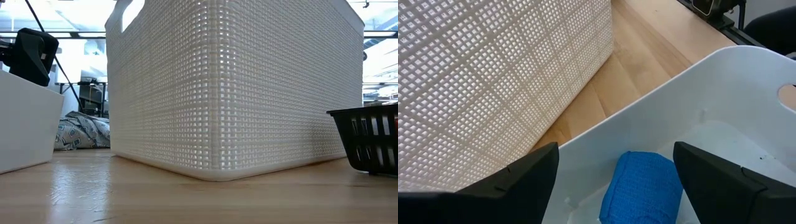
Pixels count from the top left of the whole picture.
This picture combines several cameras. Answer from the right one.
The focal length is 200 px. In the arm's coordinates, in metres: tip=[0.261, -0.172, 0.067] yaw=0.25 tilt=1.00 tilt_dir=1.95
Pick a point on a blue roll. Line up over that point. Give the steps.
Blue roll: pixel (640, 186)
Going straight down, the gripper lands at: (624, 175)
Offset right in the picture ≈ 0.010 m
Offset up in the picture ≈ -0.009 m
Picture right, in the arm's axes = (cos(yaw), sin(yaw)) = (cos(0.25), sin(0.25)) = (0.969, 0.247)
Picture up, in the arm's axes = (-sin(yaw), cos(yaw)) = (-0.247, 0.969)
Move = offset right × picture right + offset up × picture up = 0.010 × (0.969, 0.247) + (-0.009) × (-0.247, 0.969) = (0.012, -0.006) m
New position = tip + move = (0.261, -0.172) + (0.012, -0.006) = (0.273, -0.178) m
Length of the move = √(0.012² + (-0.006)²) = 0.013 m
Lined up already (within 0.02 m)? 0.013 < 0.02, so yes
